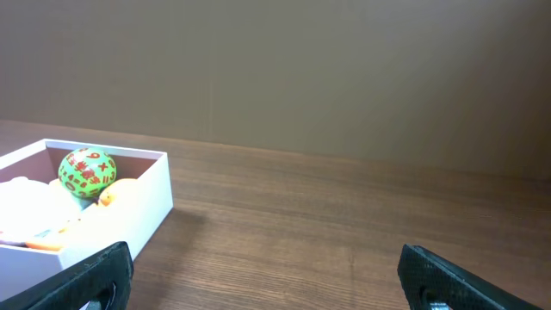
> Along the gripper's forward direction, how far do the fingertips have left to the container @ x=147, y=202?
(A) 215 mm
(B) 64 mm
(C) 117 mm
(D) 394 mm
(A) 215 mm
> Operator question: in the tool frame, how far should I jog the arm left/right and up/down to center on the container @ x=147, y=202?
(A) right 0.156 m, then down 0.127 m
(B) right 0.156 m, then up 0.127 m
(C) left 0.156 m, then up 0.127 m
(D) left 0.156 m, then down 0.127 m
(D) left 0.156 m, then down 0.127 m
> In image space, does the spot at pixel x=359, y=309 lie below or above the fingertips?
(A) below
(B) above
(A) below
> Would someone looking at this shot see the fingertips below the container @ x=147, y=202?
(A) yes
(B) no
(A) yes
